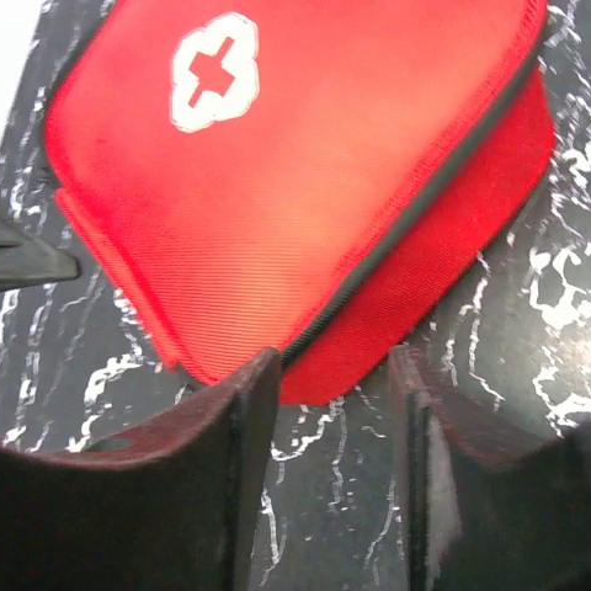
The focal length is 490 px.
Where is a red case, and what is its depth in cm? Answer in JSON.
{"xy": [283, 172], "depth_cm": 20.9}
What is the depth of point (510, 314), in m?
0.254
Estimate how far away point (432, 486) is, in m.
0.072
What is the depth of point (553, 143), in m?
0.251
